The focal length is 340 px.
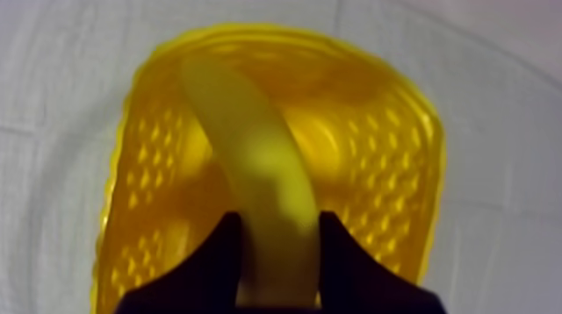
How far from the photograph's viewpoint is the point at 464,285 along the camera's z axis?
1.020ft

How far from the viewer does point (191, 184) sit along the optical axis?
242mm

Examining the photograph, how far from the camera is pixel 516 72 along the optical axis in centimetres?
34.3

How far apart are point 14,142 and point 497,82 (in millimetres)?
495

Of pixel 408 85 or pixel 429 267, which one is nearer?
pixel 408 85

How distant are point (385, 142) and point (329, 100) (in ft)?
0.168

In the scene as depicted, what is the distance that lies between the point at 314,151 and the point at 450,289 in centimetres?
21.0

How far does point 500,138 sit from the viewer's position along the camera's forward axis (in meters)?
0.330

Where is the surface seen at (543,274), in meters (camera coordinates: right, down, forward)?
(0.360, 0.161, 0.346)

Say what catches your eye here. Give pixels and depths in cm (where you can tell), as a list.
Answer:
- banana [251,143]
- yellow basket [400,153]: 22.1 cm

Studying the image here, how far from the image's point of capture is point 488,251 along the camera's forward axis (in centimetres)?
32.0

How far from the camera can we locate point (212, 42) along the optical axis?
167 mm

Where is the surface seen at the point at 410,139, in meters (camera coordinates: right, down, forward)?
(0.085, -0.012, 0.213)

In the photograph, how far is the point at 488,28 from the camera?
33.4 cm

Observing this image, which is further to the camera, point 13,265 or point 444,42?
point 444,42

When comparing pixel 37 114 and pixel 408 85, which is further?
pixel 37 114

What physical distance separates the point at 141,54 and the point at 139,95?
119mm

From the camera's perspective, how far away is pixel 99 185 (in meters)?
0.242
